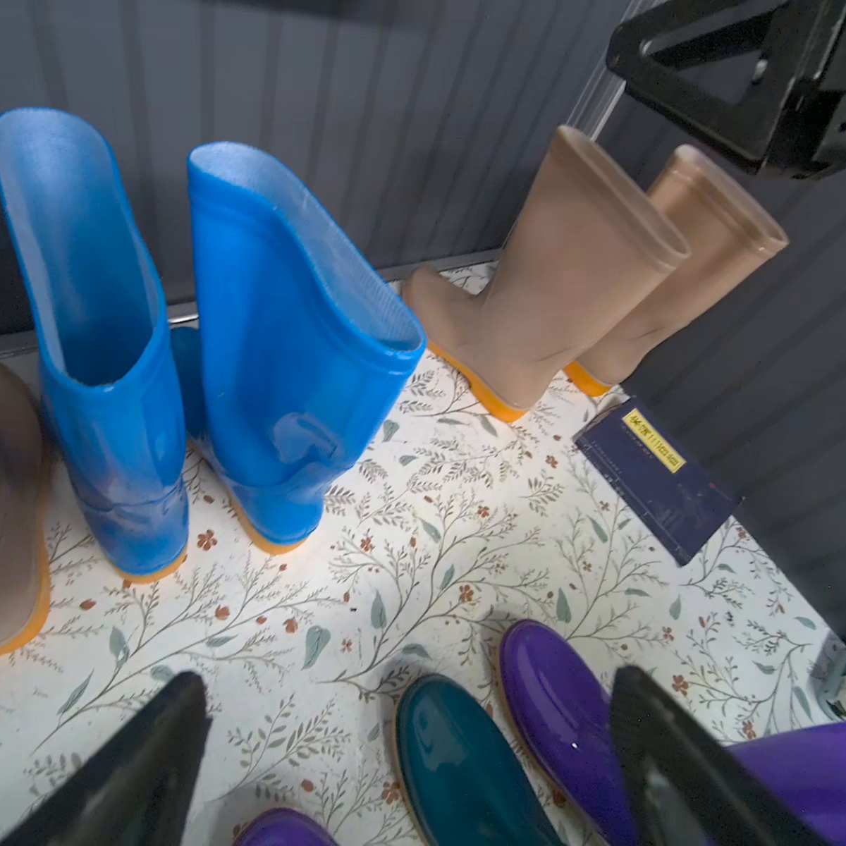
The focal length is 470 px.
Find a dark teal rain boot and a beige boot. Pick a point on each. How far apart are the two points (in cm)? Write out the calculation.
Dark teal rain boot: pixel (464, 780), depth ≈ 32.9 cm
Beige boot: pixel (591, 251), depth ≈ 42.7 cm
Gap across the image ≈ 39.7 cm
Depth gap = 42.7 − 32.9 = 9.8 cm
Distance = √(gap across the image² + depth gap²) = √(39.7² + 9.8²) = 40.9 cm
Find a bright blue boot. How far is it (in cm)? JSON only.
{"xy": [83, 403], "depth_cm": 17.1}
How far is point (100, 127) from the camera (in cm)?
39.1
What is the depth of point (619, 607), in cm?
50.5
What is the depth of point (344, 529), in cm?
45.4
